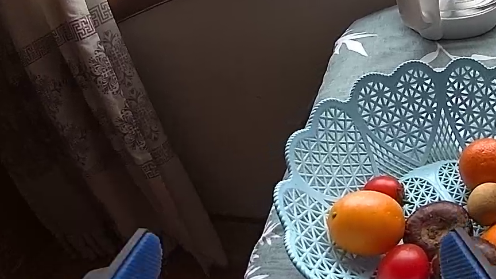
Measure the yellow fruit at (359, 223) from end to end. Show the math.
Actual size ≈ 4.4 cm
Opposite edges: (326, 223), (405, 223)
Size in the image = 405 − 326 = 79 px
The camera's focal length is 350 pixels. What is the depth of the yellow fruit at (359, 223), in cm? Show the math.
Depth = focal length × actual size ÷ size in the image = 350 × 4.4 ÷ 79 = 19.5 cm
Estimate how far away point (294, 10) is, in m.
0.697
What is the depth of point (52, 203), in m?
1.125
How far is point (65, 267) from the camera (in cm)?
126.3
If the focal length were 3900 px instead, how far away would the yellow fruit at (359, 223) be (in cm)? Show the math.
Depth = focal length × actual size ÷ size in the image = 3900 × 4.4 ÷ 79 = 217.2 cm
